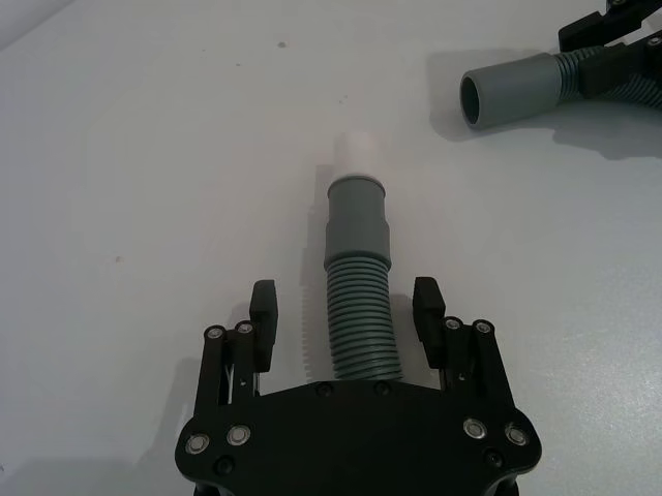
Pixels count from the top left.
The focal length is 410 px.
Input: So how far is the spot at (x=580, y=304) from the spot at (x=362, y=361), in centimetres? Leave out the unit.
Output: 8.9
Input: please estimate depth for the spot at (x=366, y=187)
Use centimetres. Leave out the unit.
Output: 14.6
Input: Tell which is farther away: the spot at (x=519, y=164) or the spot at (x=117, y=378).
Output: spot at (x=519, y=164)
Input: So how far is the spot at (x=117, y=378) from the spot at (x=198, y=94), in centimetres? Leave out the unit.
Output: 13.1
